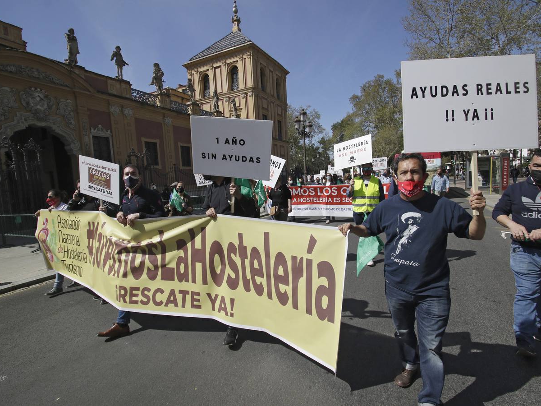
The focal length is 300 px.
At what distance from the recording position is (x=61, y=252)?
4.67 m

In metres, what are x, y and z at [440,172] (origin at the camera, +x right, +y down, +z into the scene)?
(7.02, -1.26, 12.74)

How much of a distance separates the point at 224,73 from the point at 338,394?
37529mm

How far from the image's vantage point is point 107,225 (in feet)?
12.7

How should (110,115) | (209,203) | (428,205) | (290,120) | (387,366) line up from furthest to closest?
(290,120), (110,115), (209,203), (387,366), (428,205)

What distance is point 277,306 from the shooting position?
275 cm

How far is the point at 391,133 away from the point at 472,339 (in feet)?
145

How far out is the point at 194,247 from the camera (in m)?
3.26

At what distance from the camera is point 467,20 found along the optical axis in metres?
17.5

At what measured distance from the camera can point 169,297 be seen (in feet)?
11.1

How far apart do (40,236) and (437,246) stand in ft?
19.5

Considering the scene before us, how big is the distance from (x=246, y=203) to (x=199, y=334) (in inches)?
63.0

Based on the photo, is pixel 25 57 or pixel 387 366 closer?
pixel 387 366

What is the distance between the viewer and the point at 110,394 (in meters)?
2.53

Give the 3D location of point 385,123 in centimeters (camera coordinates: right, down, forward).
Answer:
(1773, -1225, 4740)

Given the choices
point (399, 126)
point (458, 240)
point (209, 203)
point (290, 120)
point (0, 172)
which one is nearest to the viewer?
point (209, 203)

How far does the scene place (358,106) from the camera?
170 feet

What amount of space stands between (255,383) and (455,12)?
77.5ft

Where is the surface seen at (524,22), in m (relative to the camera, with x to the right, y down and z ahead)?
(11.87, -8.43, 14.46)

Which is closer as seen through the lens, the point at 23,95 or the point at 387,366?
the point at 387,366

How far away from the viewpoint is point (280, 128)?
41082mm

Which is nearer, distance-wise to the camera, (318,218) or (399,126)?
(318,218)

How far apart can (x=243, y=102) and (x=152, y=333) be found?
112 feet
